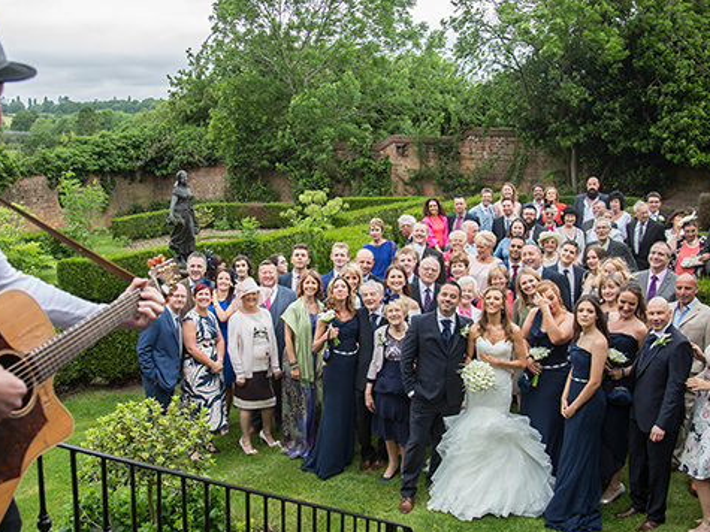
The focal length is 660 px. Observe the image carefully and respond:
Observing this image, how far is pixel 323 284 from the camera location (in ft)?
28.6

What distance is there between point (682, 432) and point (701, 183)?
64.3 ft

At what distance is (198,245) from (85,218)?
32.0 ft

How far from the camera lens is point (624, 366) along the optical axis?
640 cm

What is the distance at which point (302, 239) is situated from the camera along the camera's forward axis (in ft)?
42.9

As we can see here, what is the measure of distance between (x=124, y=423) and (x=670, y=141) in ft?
70.5

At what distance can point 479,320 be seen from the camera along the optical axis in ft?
22.9

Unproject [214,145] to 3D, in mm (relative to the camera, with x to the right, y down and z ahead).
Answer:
(-7291, -6214, 33931)

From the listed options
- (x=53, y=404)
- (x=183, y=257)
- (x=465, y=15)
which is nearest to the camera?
(x=53, y=404)

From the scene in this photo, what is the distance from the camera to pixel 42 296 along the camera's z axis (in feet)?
6.98

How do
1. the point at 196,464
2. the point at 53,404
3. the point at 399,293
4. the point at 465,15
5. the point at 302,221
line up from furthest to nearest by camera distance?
the point at 465,15 > the point at 302,221 > the point at 399,293 > the point at 196,464 > the point at 53,404

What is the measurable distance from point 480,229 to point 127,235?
17396mm

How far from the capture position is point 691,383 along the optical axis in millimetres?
5937

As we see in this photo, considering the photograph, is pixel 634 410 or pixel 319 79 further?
pixel 319 79

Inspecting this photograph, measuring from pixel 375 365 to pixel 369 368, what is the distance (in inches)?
4.6

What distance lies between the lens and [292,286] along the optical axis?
8.83 metres

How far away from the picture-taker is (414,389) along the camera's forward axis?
6525 millimetres

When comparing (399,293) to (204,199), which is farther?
(204,199)

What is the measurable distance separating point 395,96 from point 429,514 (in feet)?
90.6

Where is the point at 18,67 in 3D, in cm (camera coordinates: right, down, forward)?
(-85, -50, 163)

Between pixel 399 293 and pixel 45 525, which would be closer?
pixel 45 525

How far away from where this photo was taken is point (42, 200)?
1111 inches

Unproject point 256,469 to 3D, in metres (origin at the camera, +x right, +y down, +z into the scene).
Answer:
(-1.12, 2.32, 7.35)
